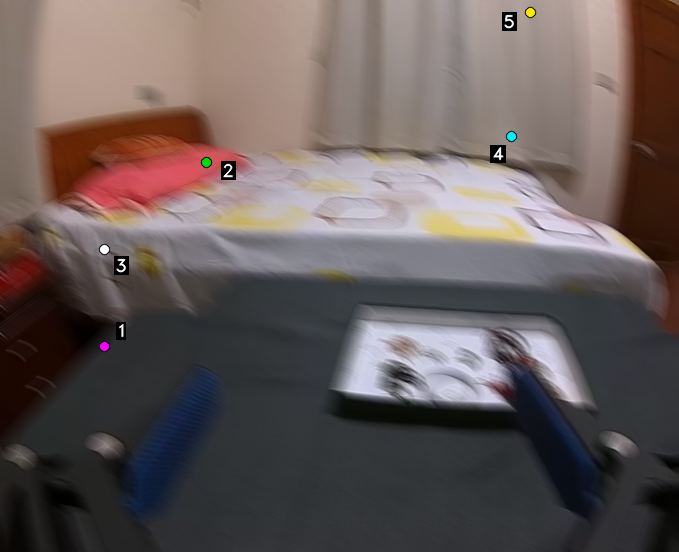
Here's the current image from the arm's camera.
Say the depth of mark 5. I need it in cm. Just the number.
141
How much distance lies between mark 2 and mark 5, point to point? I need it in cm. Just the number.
200
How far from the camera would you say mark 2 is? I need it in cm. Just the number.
155
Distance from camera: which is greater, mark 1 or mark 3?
mark 3
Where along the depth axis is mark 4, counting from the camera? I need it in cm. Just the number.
176
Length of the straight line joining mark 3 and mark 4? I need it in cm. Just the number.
205
